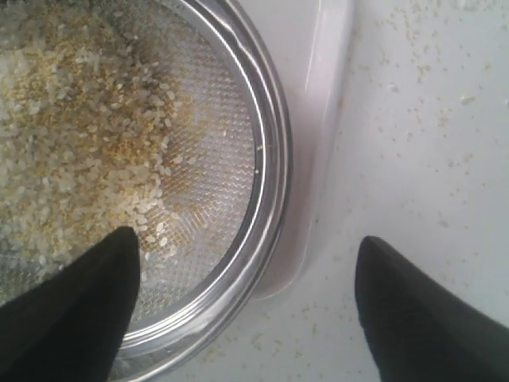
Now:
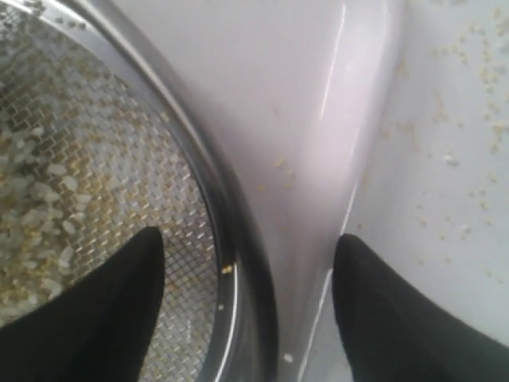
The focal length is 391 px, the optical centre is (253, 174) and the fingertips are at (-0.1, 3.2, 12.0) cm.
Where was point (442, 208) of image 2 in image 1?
[391, 119]
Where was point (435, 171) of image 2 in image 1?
[384, 95]
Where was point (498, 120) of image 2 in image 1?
[419, 62]
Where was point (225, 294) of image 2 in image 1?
[259, 161]
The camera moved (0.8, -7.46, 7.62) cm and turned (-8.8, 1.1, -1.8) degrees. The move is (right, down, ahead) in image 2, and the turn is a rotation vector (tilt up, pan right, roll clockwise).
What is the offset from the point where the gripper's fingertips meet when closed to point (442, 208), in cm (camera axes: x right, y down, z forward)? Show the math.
In image 1: (391, 119)
Lens distortion: small
With the camera's turn undone = (391, 119) rotated by (8.8, -1.1, 1.8) degrees = (390, 61)
Shift in y = 61 - 208 = -147 px
Pixels from centre = 61 - 174 = -113 px
Depth = (focal length * move down - pixels from centre * move ahead) / shift = (391 * (-7.46) - (-113) * 7.62) / (-147) = (-2916.86 - (-861.06)) / (-147) = -2055.8 / (-147) = 14.0 cm
Right of the camera = (x - centre x) * depth / focal length = (442 - 253) * 14.0 / 391 = 6.8 cm
Down from the camera = (y - centre y) * depth / focal length = (208 - 174) * 14.0 / 391 = 1.2 cm
From the fingertips = (right, down, depth) - fingertips = (6.8, 1.2, 14.0) - (-0.1, 3.2, 12.0) = (6.9, -2.0, 2.0) cm
Between the fingers? no
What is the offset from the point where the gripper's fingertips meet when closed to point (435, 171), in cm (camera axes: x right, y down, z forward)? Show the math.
In image 1: (384, 95)
Lens distortion: small
With the camera's turn undone = (384, 95) rotated by (8.8, -1.1, 1.8) degrees = (385, 35)
Shift in y = 35 - 171 = -136 px
Pixels from centre = 35 - 174 = -139 px
Depth = (focal length * move down - pixels from centre * move ahead) / shift = (391 * (-7.46) - (-139) * 7.62) / (-136) = (-2916.86 - (-1059.18)) / (-136) = -1857.68 / (-136) = 13.7 cm
Right of the camera = (x - centre x) * depth / focal length = (435 - 253) * 13.7 / 391 = 6.4 cm
Down from the camera = (y - centre y) * depth / focal length = (171 - 174) * 13.7 / 391 = -0.1 cm
From the fingertips = (right, down, depth) - fingertips = (6.4, -0.1, 13.7) - (-0.1, 3.2, 12.0) = (6.5, -3.3, 1.7) cm
Between the fingers? no
